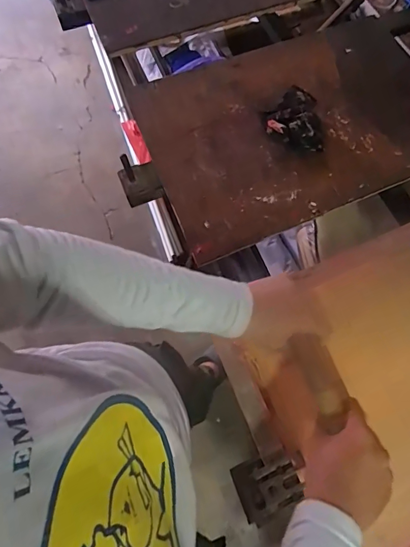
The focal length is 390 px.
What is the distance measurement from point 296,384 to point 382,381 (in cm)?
13.0

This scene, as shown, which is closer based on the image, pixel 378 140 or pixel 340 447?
pixel 340 447

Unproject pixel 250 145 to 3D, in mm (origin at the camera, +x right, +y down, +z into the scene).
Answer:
(87, -244, 710)

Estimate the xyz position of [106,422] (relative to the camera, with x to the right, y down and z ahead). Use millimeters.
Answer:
(-71, 106, 322)

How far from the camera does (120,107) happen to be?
1792 mm

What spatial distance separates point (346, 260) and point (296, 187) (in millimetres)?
167

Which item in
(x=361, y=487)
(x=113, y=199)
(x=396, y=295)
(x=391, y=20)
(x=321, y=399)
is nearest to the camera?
(x=361, y=487)

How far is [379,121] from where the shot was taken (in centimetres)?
72.4

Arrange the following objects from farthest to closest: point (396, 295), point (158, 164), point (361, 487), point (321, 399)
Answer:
point (158, 164) → point (396, 295) → point (321, 399) → point (361, 487)

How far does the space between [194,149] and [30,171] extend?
1.43 meters

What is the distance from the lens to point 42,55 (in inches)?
78.74

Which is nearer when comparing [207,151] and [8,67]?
[207,151]

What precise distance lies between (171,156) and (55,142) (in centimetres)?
137.0

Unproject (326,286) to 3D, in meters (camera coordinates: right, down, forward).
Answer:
(0.182, 0.016, 0.585)

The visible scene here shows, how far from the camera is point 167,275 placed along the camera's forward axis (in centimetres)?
45.5

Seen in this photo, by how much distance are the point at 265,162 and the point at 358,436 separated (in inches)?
17.99

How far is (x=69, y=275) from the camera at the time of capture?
0.39m

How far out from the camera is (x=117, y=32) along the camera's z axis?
82.0 cm

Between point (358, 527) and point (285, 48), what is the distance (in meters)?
0.82

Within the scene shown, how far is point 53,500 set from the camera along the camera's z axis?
0.24 meters

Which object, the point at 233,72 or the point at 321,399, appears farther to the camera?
the point at 233,72

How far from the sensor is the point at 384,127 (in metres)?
0.72

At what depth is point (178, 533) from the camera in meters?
0.42
